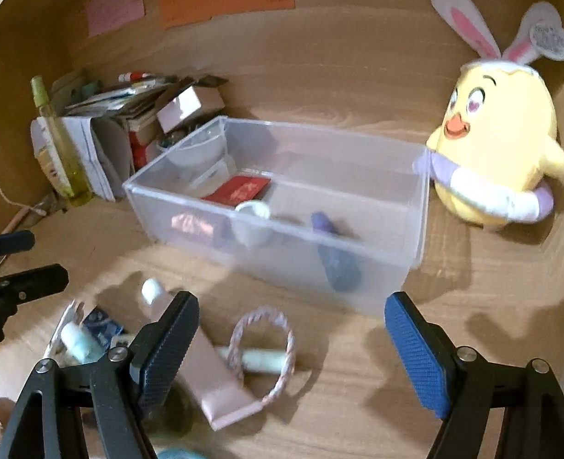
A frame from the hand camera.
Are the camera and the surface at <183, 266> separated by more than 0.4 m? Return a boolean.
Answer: False
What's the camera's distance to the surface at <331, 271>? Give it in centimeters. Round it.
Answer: 19 cm.
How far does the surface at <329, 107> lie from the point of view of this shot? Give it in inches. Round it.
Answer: 14 in.
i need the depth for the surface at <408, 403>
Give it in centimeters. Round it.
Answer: 15 cm.
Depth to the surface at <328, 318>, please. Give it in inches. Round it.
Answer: 8 in.
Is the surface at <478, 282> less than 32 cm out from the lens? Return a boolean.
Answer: True
